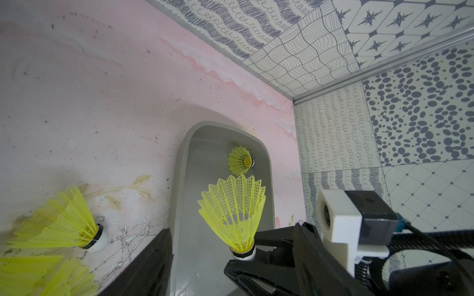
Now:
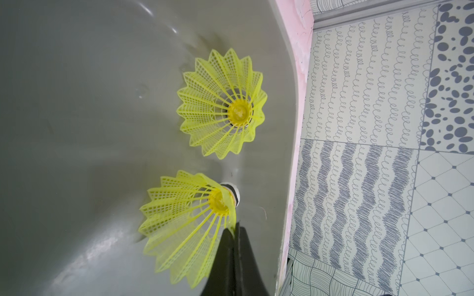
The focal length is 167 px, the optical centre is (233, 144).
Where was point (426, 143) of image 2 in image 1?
[384, 161]
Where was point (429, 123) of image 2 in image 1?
[381, 148]
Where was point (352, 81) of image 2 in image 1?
[328, 130]
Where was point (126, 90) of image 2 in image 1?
[217, 161]
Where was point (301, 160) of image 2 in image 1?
[309, 189]
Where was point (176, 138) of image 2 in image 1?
[228, 172]
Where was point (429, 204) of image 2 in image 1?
[402, 204]
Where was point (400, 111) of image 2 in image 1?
[362, 144]
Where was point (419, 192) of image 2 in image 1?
[393, 197]
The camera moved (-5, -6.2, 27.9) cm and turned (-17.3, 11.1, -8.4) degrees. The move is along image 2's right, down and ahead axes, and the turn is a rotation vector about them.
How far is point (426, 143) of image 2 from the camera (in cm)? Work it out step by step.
Match in image 1: (384, 161)
Lens distortion: small
Corrected for the turn = (384, 161) rotated by (17.3, -11.1, 8.4) degrees = (333, 128)
Shift in x = 333 − 426 = -93 px
Pixels from centre = 333 − 233 = 100 px
Depth = (focal length × move right − pixels from centre × move ahead) / shift = (167 × (-5) − 100 × 27.9) / (-93) = (-835 − 2790) / (-93) = -3625 / (-93) = 39.0 cm
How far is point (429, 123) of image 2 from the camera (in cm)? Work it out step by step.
Match in image 1: (381, 148)
Lens distortion: small
Corrected for the turn = (381, 148) rotated by (17.3, -11.1, 8.4) degrees = (335, 117)
Shift in x = 335 − 429 = -94 px
Pixels from centre = 335 − 233 = 102 px
Depth = (focal length × move right − pixels from centre × move ahead) / shift = (167 × (-5) − 102 × 27.9) / (-94) = (-835 − 2845.8) / (-94) = -3680.8 / (-94) = 39.2 cm
